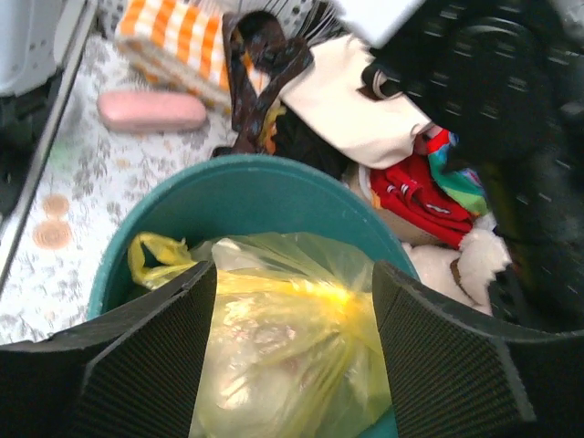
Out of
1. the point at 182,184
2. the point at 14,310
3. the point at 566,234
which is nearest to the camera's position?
the point at 566,234

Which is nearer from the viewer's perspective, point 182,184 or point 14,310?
point 182,184

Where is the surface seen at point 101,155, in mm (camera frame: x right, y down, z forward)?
(-276, -99, 507)

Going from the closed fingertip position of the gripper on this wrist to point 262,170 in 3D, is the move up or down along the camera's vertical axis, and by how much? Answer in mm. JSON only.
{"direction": "up", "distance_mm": 59}

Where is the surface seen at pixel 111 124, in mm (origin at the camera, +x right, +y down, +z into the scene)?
(-267, -147, 518)

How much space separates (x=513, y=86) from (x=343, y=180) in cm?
48.3

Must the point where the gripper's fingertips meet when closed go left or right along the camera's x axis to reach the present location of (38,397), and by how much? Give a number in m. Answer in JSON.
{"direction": "left", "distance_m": 0.038}

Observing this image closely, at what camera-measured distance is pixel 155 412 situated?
0.281ft

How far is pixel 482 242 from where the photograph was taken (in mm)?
571

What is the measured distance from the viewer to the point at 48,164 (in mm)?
464

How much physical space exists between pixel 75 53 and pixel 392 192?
0.555 m

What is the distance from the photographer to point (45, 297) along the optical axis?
401 mm

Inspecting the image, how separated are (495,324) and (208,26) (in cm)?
67.6

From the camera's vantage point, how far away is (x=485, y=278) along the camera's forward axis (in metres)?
0.535

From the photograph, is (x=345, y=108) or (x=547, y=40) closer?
(x=547, y=40)

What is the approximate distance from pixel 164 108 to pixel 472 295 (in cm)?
57.5

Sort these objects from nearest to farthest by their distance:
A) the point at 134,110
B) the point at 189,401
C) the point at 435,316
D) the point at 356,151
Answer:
the point at 435,316, the point at 189,401, the point at 134,110, the point at 356,151

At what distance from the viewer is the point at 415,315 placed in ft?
0.310

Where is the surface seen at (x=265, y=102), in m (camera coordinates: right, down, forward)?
(-0.049, -0.209, 0.610)

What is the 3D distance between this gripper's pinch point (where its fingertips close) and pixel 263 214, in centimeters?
16.3

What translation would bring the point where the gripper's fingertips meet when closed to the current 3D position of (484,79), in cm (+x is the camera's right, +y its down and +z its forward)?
(9.8, -9.2, 2.9)

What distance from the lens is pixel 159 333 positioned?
89 mm

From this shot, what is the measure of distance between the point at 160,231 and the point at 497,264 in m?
0.492

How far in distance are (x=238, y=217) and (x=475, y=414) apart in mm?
252

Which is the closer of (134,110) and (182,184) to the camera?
(182,184)

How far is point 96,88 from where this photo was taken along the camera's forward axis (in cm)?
54.8

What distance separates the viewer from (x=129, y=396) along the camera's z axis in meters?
0.073
